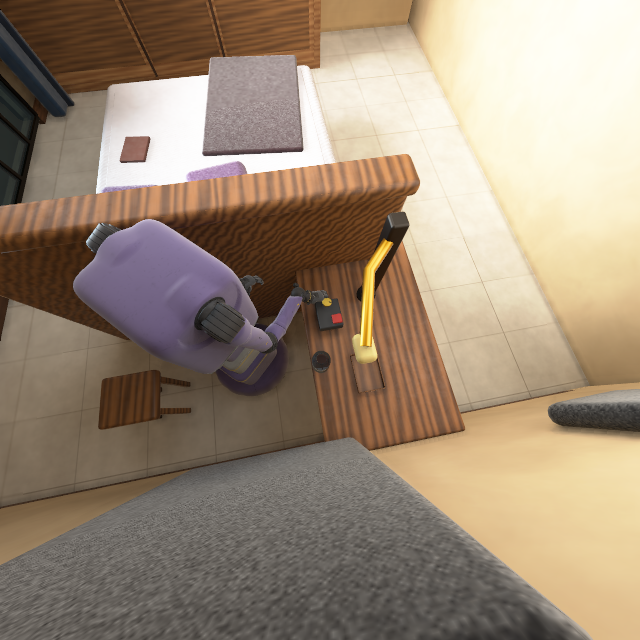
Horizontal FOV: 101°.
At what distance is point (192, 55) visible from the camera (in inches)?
117.99

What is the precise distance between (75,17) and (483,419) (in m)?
5.04

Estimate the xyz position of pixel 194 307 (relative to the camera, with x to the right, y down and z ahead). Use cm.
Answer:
(-35.9, -3.6, 74.3)

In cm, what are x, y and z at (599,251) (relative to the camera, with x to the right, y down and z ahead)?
(204.7, -50.2, 190.1)

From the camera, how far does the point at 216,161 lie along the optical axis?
2.03 metres

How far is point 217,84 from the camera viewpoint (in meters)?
2.27

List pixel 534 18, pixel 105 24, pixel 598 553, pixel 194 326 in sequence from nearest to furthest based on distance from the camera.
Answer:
1. pixel 598 553
2. pixel 194 326
3. pixel 534 18
4. pixel 105 24

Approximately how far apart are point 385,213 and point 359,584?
1242mm

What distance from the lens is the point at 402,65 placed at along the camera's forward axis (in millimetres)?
3407

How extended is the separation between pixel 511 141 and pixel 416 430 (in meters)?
2.85

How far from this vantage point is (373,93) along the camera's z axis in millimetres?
3225

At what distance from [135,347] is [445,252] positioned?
291.4 centimetres

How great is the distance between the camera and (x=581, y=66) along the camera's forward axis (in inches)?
71.66

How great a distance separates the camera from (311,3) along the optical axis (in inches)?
109.81

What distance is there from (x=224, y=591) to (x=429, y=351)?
1.33 metres

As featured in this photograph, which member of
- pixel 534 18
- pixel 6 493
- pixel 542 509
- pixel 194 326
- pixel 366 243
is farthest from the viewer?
pixel 534 18

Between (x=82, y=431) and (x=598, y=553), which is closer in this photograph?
(x=598, y=553)

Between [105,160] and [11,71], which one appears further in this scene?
[11,71]

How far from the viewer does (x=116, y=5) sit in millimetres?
2556

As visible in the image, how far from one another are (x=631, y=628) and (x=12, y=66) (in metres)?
4.90

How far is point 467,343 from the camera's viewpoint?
87.51 inches

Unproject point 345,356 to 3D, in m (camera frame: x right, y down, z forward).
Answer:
(0.136, 0.195, 1.386)

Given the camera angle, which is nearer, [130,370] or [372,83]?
[130,370]
